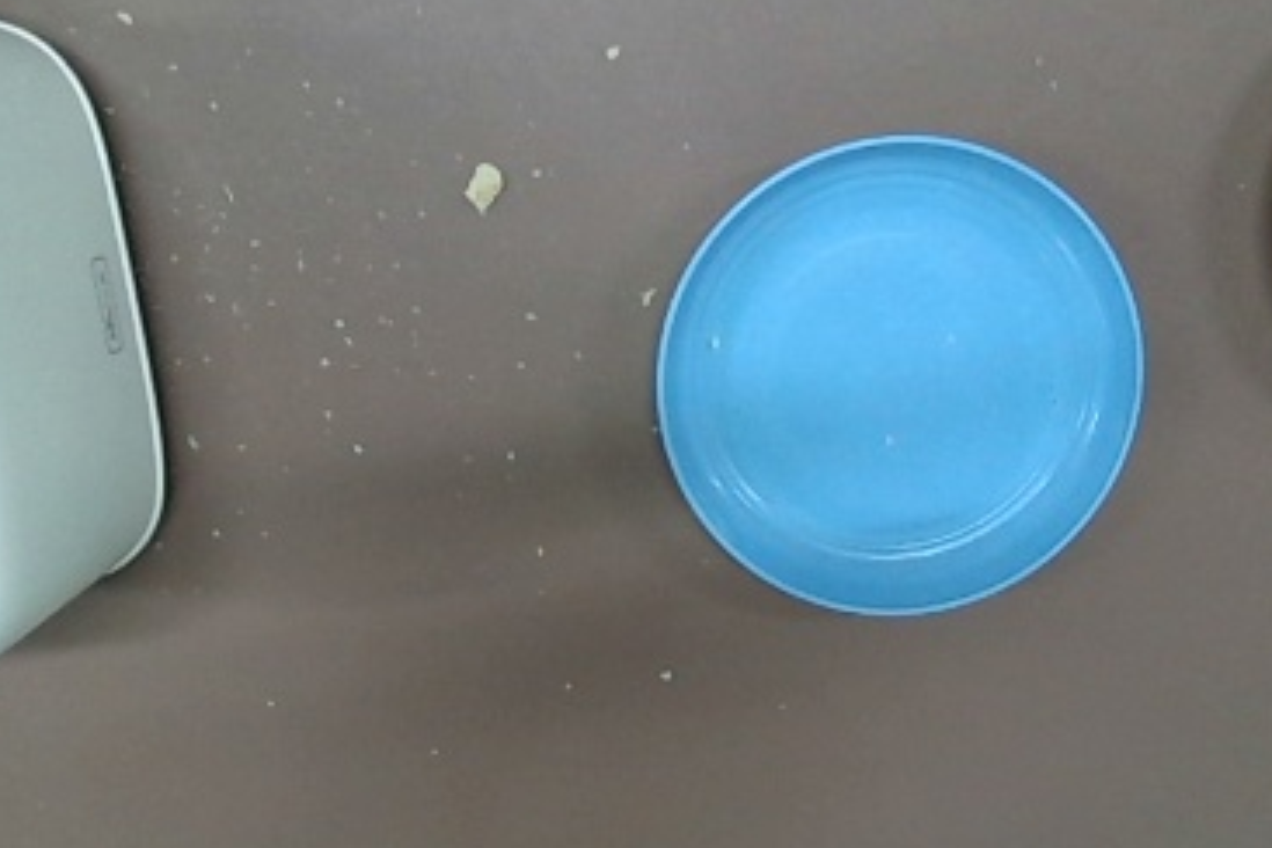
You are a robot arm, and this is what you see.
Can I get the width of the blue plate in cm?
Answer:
~19.9 cm
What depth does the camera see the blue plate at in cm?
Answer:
~56.4 cm
